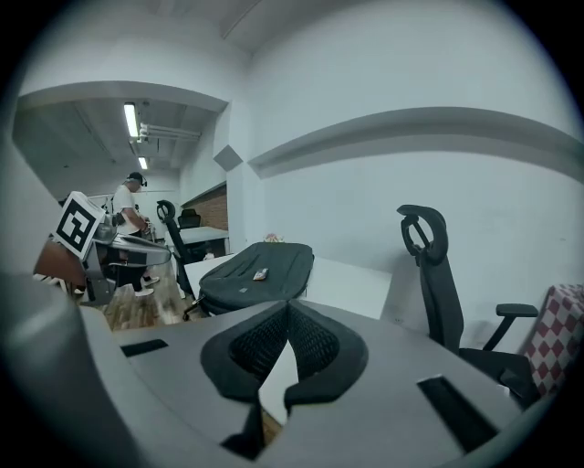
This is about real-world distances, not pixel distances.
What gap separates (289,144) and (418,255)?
37.29 inches

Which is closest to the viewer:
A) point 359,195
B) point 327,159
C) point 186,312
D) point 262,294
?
point 262,294

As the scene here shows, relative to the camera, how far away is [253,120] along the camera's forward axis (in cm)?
102.7

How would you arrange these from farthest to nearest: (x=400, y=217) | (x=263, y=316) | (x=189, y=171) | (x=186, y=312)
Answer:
1. (x=189, y=171)
2. (x=186, y=312)
3. (x=400, y=217)
4. (x=263, y=316)

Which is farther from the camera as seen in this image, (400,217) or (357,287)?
(400,217)

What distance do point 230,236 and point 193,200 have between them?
2881mm

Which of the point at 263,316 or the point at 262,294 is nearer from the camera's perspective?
the point at 263,316

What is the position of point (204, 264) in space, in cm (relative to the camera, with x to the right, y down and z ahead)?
(-44.9, 16.9, 62.9)

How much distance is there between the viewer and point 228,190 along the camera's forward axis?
138.8cm

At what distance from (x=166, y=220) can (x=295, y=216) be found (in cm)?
101.6

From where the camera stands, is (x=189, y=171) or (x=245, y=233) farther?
(x=189, y=171)

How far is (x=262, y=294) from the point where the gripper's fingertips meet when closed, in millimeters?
254

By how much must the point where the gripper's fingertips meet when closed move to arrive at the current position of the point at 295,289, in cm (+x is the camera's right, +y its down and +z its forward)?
(1.5, 10.0, 24.3)

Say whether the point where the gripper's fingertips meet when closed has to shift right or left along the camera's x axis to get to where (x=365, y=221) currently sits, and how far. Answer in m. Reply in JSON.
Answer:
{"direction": "right", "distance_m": 0.422}

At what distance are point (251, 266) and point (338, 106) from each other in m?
0.897

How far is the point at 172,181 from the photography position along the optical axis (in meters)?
4.038

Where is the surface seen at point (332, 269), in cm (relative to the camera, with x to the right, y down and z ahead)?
(17.9, 16.5, 58.1)

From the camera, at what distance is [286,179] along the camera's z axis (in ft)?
3.527

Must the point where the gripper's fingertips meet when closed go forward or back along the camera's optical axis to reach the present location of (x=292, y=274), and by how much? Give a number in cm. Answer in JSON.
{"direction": "forward", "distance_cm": 31.4}

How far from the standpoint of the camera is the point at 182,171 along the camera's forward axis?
13.028 feet

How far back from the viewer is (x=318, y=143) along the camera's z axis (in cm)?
83.2

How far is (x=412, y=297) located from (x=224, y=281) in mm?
909

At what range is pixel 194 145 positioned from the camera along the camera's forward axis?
265.8 centimetres

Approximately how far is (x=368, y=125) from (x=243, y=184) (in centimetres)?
104.5

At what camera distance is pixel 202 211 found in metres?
2.818

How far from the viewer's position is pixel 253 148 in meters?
1.064

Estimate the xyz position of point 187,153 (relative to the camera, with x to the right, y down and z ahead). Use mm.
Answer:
(-3202, -2409, 3267)
